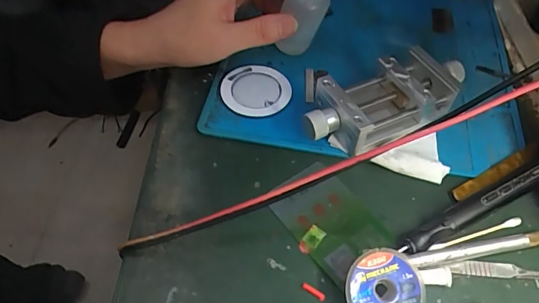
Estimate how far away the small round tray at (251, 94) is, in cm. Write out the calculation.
Edge pixels: (219, 91), (292, 91)
True size ~ 5.9 cm
Size in the image = 292 - 219 = 73 px
Focal length ~ 410 px
Distance from the camera = focal length * true size / size in the image = 410 * 5.9 / 73 = 33.1 cm
